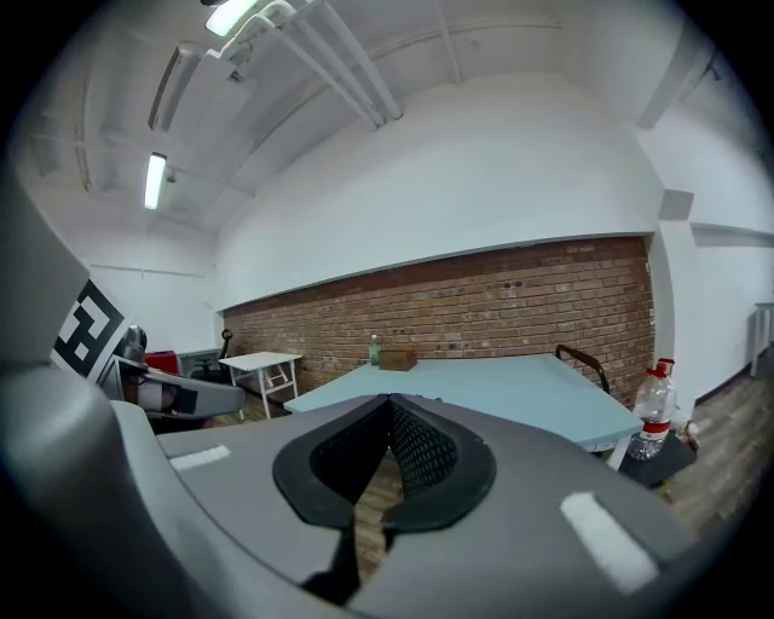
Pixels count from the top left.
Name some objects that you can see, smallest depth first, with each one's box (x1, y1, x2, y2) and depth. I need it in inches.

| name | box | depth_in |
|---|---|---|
| brown box | [379, 351, 417, 371] | 40.5 |
| green plastic bottle | [368, 334, 381, 366] | 46.8 |
| white folding table | [220, 352, 302, 418] | 55.7 |

